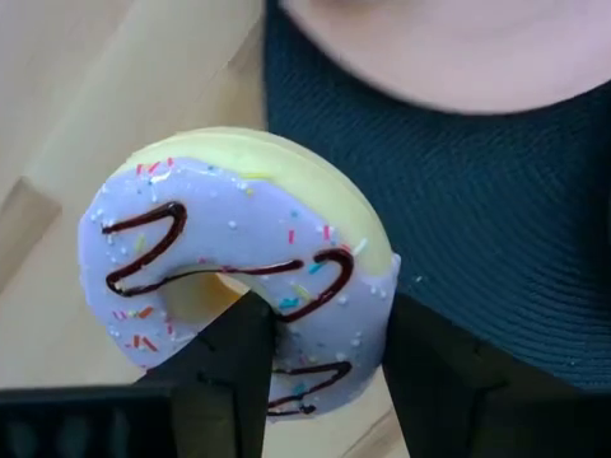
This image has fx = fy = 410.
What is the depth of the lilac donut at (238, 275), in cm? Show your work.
Physical span ≈ 7.0 cm
Edge pixels: (91, 202), (387, 324)
Span in pixels = √((387 - 91)² + (324 - 202)²) = 320 px
Distance from the camera = focal length × physical span / span in pixels = 410 × 7.0 / 320 = 9.0 cm
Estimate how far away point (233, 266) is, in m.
0.086
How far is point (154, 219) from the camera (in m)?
0.085
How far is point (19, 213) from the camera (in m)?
0.189
